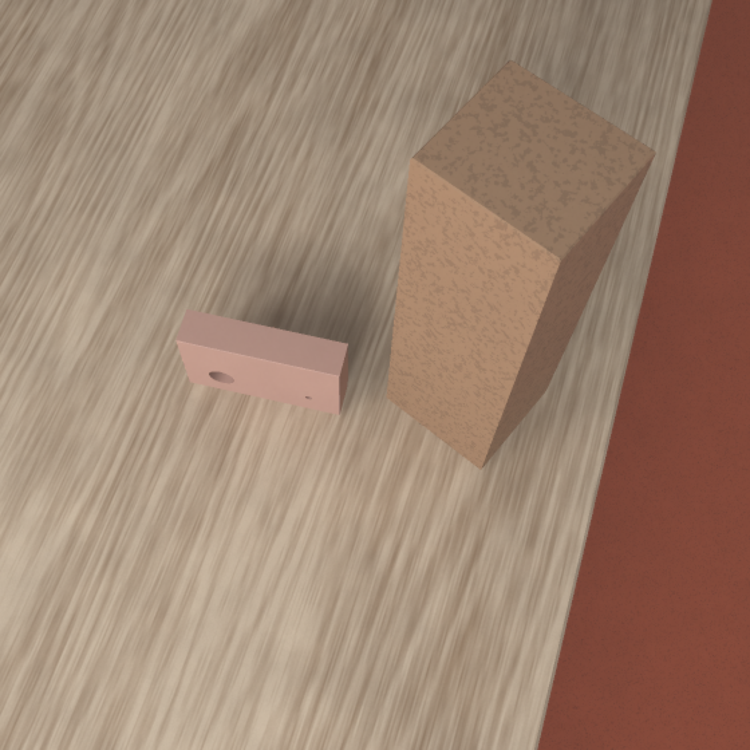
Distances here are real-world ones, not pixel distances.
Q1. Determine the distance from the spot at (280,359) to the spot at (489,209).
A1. 0.21 m

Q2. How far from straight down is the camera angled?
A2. 25°

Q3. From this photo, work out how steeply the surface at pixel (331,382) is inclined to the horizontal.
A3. 89°

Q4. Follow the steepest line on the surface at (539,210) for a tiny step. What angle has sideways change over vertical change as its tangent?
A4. 90°

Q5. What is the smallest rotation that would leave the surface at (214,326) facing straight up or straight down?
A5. 0°

